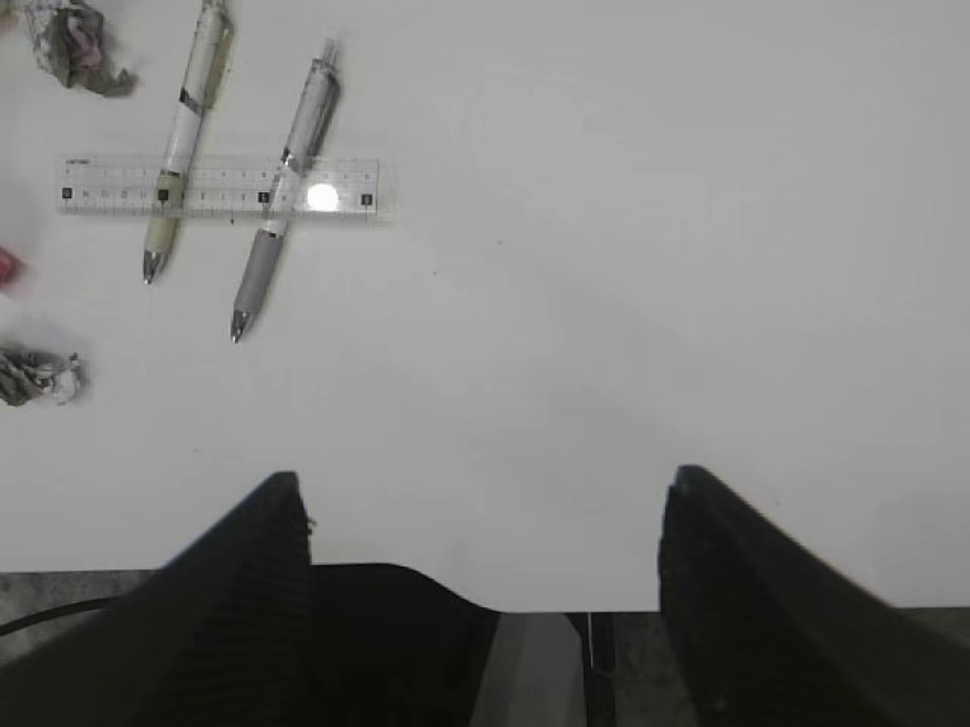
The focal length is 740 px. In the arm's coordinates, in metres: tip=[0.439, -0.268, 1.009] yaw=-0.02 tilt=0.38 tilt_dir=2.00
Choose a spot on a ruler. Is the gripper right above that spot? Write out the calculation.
Ruler: pixel (106, 185)
Where the gripper would land: (554, 348)
Error right in the image ~ -0.218 m
Error up in the image ~ 0.077 m
Image right, in the arm's axes = (cos(yaw), sin(yaw)) = (cos(-0.02), sin(-0.02)) = (1.000, -0.020)
Image up, in the arm's axes = (-sin(yaw), cos(yaw)) = (0.020, 1.000)
Move = error right * image right + error up * image up = -0.218 * (1.000, -0.020) + 0.077 * (0.020, 1.000) = (-0.216, 0.081) m
Target = tip + move = (0.439, -0.268) + (-0.216, 0.081) = (0.223, -0.187) m
Length of the move = sqrt((-0.216)**2 + 0.081**2) = 0.231 m
Lined up (within 0.02 m)? 0.231 >= 0.02, so no
